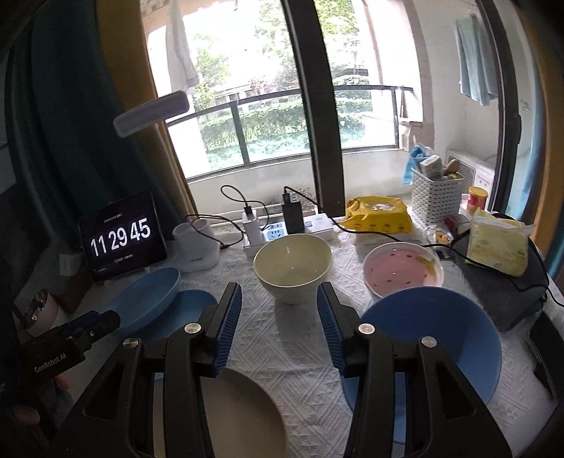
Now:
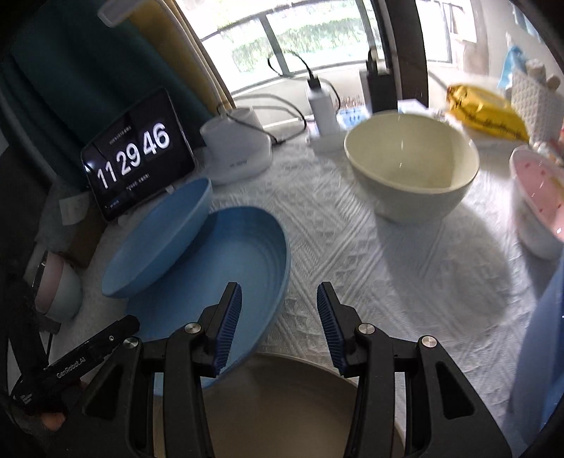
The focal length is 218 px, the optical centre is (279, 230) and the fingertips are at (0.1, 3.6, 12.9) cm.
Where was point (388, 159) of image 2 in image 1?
[285, 265]
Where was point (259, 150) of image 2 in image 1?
[211, 252]
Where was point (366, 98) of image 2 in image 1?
[283, 218]
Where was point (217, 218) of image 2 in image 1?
[182, 296]
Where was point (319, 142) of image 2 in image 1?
[250, 249]
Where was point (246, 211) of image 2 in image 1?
[200, 293]
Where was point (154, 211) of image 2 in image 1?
[137, 283]
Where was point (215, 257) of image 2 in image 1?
[179, 322]
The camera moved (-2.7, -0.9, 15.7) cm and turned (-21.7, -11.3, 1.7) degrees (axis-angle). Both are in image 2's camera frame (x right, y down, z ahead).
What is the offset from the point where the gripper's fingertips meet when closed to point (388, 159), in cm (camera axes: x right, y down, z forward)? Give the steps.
Same point in image 1: (285, 265)
Lens distortion: too large to triangulate
Depth ≈ 19.4 cm
Right of the camera ≈ 11.2 cm
Down from the camera ≈ -7.3 cm
Offset = (right, down, depth) − fingertips = (11.2, -7.3, 19.4) − (0.1, 3.6, 12.9) = (11.1, -10.9, 6.5) cm
Between the fingers? no
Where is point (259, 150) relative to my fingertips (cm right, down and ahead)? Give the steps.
Same point in image 1: (211, 252)
Lens distortion: too large to triangulate
Depth ≈ 30.7 cm
Right of the camera ≈ -2.9 cm
Down from the camera ≈ -11.8 cm
Offset = (right, down, depth) − fingertips = (-2.9, -11.8, 30.7) − (0.1, 3.6, 12.9) = (-3.0, -15.4, 17.8) cm
Between the fingers? no
